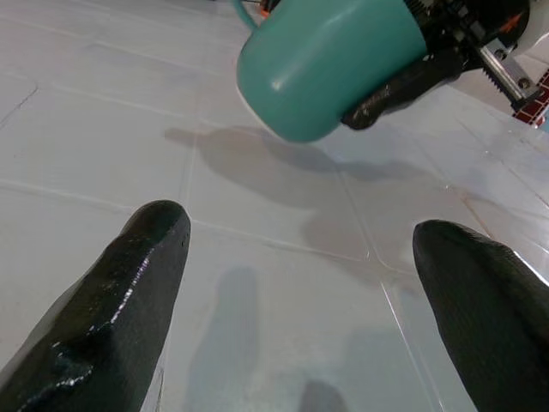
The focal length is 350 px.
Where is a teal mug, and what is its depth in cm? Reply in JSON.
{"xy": [319, 55], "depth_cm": 17.9}
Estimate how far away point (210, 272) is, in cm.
15.8
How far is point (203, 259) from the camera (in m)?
0.16
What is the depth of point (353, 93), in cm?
19.1
